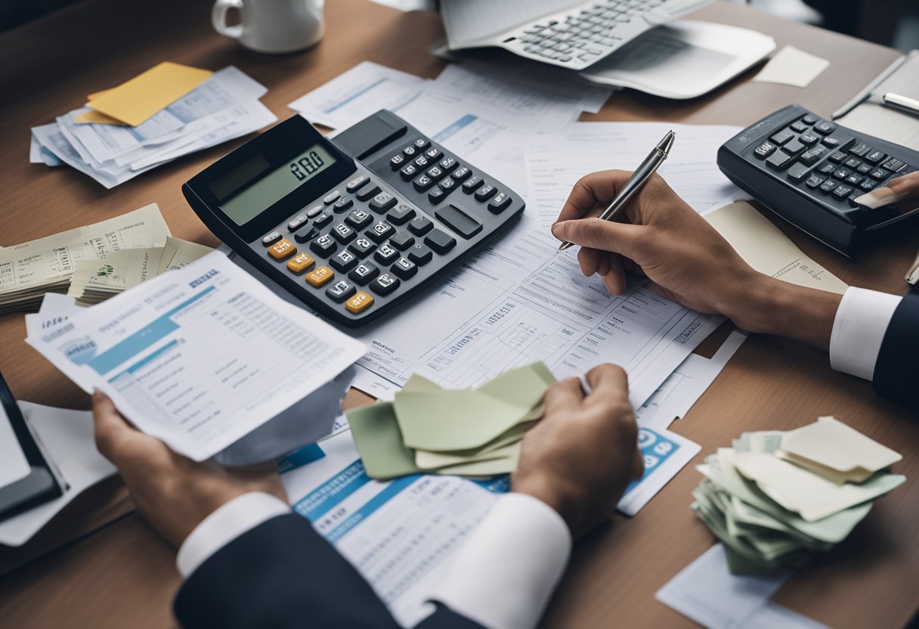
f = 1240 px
- the silver pen at (635, 181) or the yellow sticky note at (149, 92) in front: the silver pen
- nearer to lens (the pile of receipt at (154, 131) / the dark gray calculator at (350, 212)): the dark gray calculator
- the dark gray calculator at (350, 212) estimated length: 0.210 meters
